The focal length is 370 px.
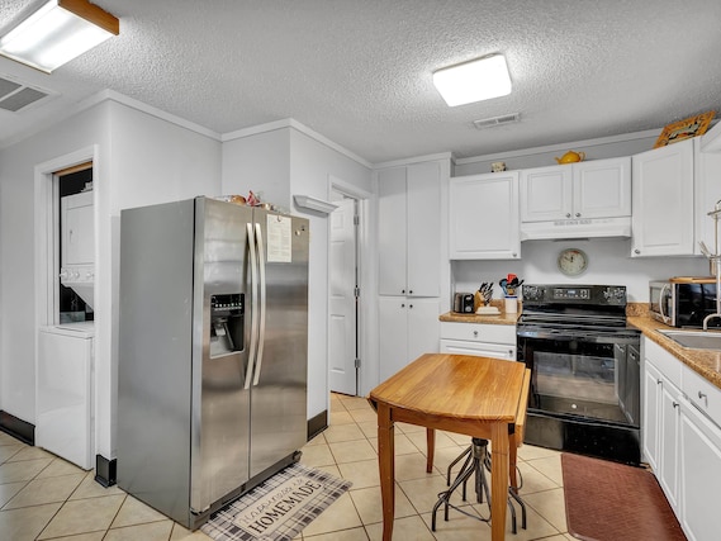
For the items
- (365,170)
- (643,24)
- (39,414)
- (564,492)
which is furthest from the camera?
(365,170)

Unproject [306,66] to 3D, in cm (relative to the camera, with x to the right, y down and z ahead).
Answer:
(-30, -113, 207)

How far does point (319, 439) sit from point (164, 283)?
1753 millimetres

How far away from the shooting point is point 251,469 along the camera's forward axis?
2.20m

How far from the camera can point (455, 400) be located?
1556mm

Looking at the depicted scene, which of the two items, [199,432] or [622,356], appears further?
[622,356]

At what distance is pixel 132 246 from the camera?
220cm

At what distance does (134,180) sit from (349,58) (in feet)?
5.15

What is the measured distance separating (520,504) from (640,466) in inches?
46.7

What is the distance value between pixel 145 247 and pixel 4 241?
6.83 ft

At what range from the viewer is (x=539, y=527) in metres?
1.95

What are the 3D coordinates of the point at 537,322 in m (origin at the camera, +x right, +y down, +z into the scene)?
(1.40, 0.41, 2.99)

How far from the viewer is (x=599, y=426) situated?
106 inches

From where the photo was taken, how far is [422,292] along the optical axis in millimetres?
3690

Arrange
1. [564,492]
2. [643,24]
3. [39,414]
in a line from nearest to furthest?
[643,24] → [564,492] → [39,414]

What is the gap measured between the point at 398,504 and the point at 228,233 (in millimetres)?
1796

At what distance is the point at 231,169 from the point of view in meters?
3.07

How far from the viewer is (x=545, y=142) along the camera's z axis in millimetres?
3329

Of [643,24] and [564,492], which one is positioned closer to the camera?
[643,24]

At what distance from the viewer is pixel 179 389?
1.95m

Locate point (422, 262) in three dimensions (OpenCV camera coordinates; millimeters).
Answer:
(610, -76, 3705)

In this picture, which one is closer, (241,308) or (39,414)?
(241,308)

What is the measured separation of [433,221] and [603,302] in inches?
61.7
